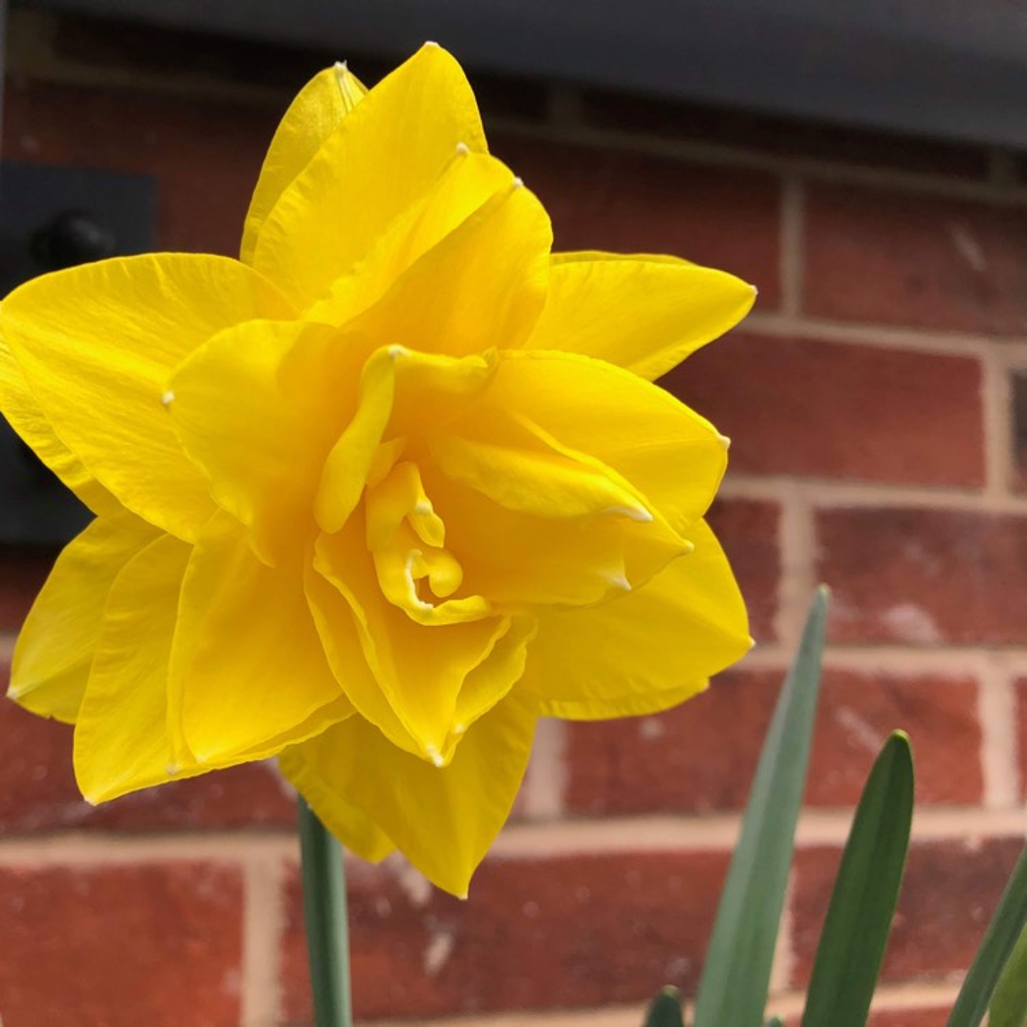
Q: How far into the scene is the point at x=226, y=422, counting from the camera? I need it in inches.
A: 19.3
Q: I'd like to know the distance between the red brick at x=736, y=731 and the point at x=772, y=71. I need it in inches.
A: 13.2
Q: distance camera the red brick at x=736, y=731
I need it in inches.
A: 33.6
